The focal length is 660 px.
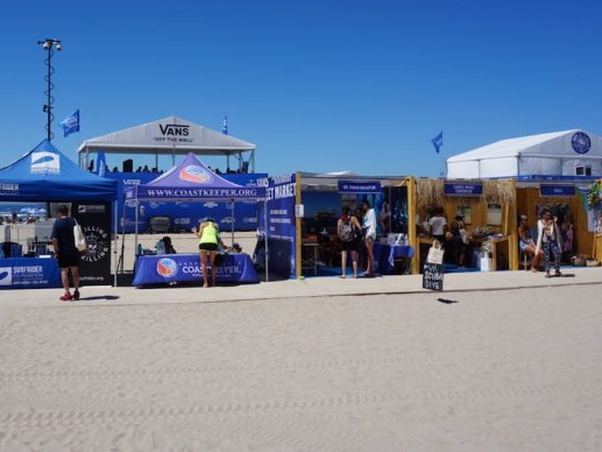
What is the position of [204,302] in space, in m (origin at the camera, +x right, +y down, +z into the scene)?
(-1.53, 1.21, 10.59)

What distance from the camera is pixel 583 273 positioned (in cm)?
1455

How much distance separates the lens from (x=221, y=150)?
3767 centimetres

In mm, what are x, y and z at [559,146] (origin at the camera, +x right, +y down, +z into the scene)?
(9153, -2824, 23214)

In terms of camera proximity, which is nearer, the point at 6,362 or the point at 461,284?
the point at 6,362

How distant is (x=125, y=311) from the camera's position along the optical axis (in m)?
9.71

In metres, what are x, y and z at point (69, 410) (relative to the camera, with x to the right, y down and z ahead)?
(-1.69, 1.35, 4.91)

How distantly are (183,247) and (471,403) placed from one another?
62.2 ft

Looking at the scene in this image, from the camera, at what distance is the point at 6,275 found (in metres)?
12.3

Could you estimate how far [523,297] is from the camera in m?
10.9

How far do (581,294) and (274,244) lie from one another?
6776 millimetres

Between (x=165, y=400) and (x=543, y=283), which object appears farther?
(x=543, y=283)

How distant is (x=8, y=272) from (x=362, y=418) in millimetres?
9601

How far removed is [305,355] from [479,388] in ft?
6.35

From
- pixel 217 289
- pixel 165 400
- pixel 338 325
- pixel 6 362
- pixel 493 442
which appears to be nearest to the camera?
pixel 493 442

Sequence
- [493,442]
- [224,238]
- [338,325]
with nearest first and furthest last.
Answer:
[493,442] → [338,325] → [224,238]

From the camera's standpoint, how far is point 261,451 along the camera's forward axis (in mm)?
4026

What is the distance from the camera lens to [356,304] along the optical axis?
33.9 feet

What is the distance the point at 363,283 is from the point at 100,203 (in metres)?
5.28

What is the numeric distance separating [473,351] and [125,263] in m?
13.8

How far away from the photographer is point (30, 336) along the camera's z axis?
7786 mm

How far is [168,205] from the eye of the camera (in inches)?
1326

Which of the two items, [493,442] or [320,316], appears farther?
[320,316]
